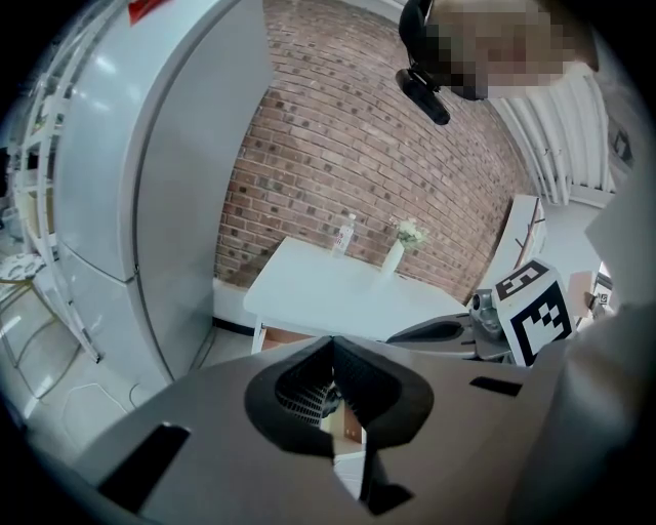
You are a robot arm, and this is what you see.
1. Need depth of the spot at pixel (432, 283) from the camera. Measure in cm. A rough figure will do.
approximately 107 centimeters
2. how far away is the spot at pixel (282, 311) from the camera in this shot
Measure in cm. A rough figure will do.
approximately 27 centimeters
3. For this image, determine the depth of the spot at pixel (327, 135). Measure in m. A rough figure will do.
approximately 0.64 meters
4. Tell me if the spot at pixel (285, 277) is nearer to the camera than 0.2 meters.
no
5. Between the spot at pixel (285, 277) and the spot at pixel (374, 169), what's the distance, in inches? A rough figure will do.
approximately 28 inches
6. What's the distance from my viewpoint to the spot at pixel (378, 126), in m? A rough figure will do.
approximately 0.64 meters
